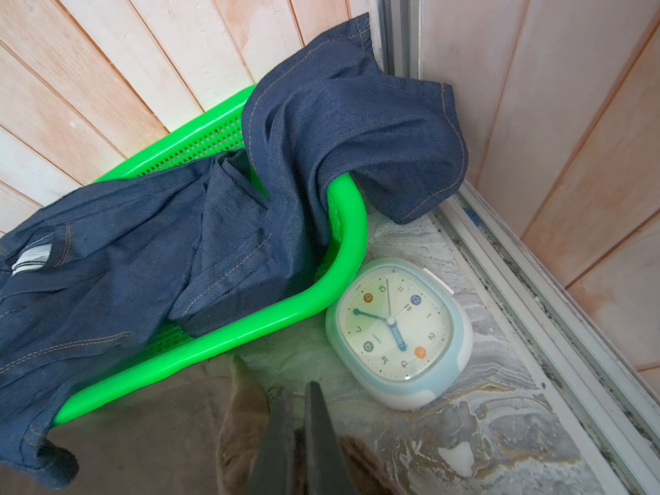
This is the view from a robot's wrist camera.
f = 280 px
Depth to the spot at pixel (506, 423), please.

21.1 centimetres

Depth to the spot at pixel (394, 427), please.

22.2 centimetres

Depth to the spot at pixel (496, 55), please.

23.6 centimetres

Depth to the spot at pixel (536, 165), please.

25.1 centimetres

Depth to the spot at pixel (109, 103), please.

27.1 centimetres

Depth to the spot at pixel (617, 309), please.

24.1 centimetres

